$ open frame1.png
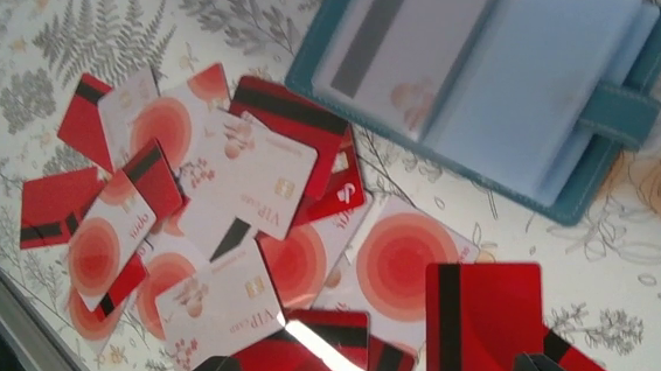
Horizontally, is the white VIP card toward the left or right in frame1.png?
left
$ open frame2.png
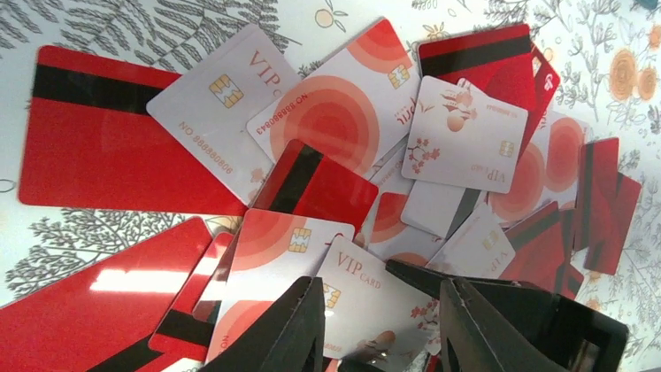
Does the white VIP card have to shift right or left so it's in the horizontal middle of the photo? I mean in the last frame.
left
